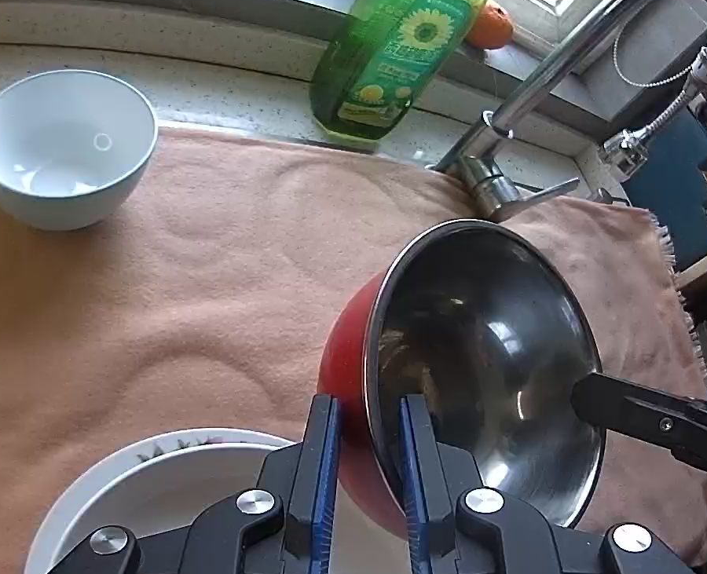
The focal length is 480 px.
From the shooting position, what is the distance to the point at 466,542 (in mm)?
73

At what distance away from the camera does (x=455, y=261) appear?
0.172 meters

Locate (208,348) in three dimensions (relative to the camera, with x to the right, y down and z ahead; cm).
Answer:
(-8.3, 3.5, 26.7)

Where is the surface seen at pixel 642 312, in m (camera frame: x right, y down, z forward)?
(0.357, 0.032, 0.518)

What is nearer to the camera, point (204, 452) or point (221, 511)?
point (221, 511)

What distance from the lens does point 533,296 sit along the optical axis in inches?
7.06

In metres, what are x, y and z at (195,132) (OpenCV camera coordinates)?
(-0.121, -0.118, 0.342)

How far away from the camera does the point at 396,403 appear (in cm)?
16.7

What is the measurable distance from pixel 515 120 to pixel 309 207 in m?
0.207

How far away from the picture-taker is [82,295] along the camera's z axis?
9.63 inches

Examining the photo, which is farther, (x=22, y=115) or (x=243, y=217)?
(x=243, y=217)

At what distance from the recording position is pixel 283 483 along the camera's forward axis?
8.8 cm

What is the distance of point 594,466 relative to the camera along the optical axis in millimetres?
152

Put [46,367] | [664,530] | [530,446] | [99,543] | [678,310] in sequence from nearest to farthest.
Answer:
[99,543]
[530,446]
[46,367]
[664,530]
[678,310]

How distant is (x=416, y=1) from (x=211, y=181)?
216mm

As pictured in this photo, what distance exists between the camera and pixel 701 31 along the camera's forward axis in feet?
1.621

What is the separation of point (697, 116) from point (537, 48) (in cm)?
27.5

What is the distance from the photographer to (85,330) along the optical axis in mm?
236

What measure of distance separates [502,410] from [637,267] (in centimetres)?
49.4

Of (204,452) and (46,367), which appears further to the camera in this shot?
(46,367)

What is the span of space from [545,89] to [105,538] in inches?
16.66

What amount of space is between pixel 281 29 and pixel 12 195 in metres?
0.336

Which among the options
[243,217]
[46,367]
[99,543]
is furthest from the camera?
[243,217]
